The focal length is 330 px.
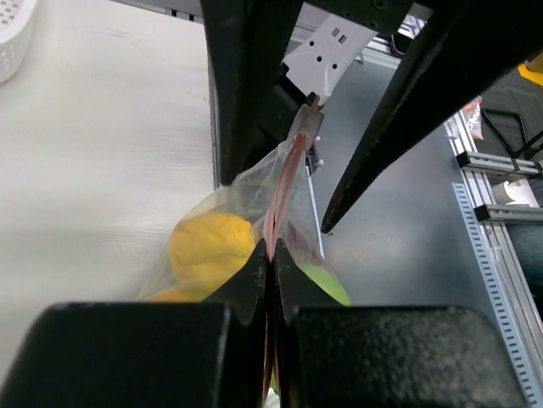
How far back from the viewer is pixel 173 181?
0.44m

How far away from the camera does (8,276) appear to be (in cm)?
32.8

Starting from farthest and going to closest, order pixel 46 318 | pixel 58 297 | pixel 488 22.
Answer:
pixel 58 297
pixel 488 22
pixel 46 318

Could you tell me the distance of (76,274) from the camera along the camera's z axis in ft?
1.16

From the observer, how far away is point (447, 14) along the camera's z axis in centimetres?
7.6

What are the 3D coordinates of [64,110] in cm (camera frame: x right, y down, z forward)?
(-26.7, -12.1, 41.6)

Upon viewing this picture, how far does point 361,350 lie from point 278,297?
5.7cm

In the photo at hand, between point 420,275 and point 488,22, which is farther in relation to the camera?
point 420,275

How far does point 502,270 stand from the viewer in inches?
25.08

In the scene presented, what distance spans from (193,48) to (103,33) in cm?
13.4

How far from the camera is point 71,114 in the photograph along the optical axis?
1.370 feet

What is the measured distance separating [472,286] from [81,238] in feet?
2.03

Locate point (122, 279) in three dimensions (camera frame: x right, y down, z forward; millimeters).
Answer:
(-170, 81, 369)

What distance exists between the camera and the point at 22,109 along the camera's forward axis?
1.300ft

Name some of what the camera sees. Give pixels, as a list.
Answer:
- zipper [284, 183]

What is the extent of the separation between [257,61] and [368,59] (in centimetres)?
71.5

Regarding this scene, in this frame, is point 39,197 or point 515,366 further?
point 515,366

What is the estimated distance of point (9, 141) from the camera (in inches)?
14.82
